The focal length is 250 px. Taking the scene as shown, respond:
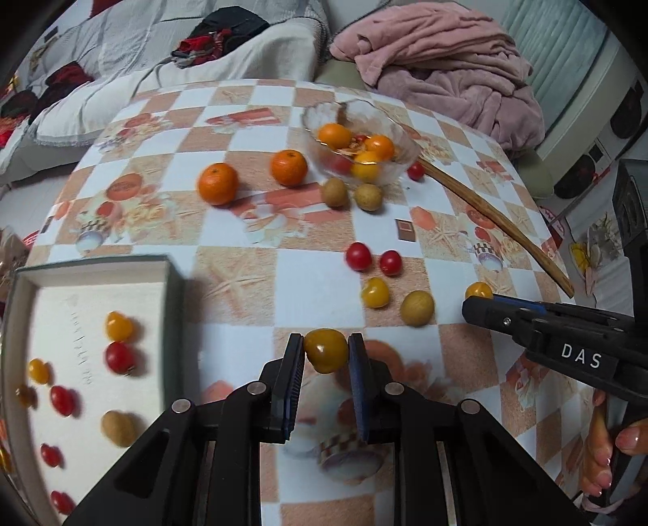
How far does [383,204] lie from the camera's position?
24.4cm

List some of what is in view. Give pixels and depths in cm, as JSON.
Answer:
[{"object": "long wooden stick", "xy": [498, 221], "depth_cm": 27.0}, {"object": "yellow cherry tomato", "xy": [326, 351], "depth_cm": 11.1}, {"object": "white tray", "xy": [172, 283], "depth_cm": 14.4}, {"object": "tan round fruit", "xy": [417, 308], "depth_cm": 17.4}]

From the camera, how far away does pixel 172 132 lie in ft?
0.804

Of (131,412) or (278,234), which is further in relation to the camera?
(278,234)

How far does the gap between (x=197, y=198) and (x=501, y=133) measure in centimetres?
70.8

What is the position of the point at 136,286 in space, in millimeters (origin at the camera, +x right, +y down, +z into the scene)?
(-150, 8, 156)

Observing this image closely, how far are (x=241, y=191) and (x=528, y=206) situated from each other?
1.525 feet

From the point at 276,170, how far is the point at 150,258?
0.440 ft

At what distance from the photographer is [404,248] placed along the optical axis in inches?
8.79

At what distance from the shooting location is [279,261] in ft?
0.631

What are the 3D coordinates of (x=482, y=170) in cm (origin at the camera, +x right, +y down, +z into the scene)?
(26.6, -18.2, 33.9)

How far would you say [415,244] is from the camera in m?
0.228

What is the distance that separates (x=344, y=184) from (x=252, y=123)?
172mm

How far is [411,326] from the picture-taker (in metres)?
0.189

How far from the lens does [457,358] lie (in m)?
0.183

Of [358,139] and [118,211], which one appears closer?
[118,211]

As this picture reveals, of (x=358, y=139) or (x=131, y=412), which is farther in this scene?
(x=358, y=139)

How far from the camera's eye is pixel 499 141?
0.475m
